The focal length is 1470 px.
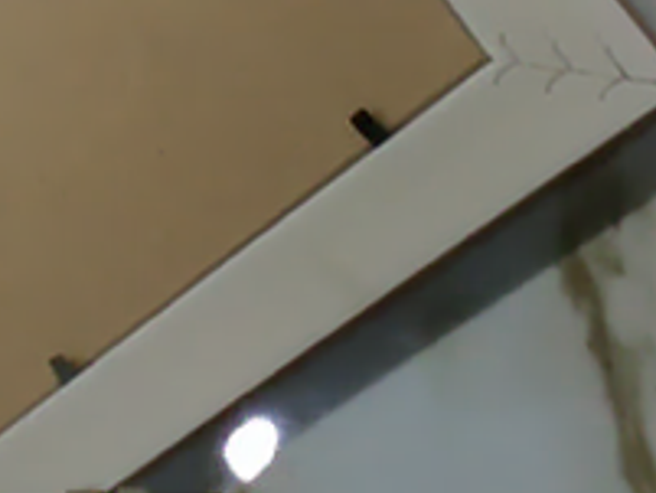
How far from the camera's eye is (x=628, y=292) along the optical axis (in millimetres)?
303

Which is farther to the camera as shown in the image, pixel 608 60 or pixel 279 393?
pixel 279 393

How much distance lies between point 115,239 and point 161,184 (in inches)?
0.69

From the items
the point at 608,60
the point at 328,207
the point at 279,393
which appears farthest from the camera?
the point at 279,393

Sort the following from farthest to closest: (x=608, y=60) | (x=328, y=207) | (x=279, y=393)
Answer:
(x=279, y=393) > (x=328, y=207) > (x=608, y=60)

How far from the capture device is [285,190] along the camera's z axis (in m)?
0.315

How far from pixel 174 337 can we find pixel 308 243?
0.128 feet

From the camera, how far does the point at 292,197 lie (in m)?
0.314

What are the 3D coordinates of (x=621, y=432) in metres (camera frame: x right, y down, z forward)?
(0.057, 0.036, 0.306)

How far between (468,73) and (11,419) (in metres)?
0.136

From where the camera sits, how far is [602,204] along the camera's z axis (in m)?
0.303

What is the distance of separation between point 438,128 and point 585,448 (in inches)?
2.76

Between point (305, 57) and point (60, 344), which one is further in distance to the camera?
point (60, 344)

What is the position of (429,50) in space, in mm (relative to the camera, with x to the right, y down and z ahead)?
(20, -40, 300)

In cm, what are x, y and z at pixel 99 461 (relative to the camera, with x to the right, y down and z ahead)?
(-5.2, 4.9, 33.6)

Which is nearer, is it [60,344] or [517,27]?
[517,27]

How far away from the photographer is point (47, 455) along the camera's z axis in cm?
34.1

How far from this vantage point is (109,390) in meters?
0.333

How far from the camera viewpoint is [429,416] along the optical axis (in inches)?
12.62

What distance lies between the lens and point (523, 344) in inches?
12.27

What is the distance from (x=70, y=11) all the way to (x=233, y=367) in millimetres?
89

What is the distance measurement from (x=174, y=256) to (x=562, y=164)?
0.088m

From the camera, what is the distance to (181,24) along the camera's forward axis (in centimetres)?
32.2
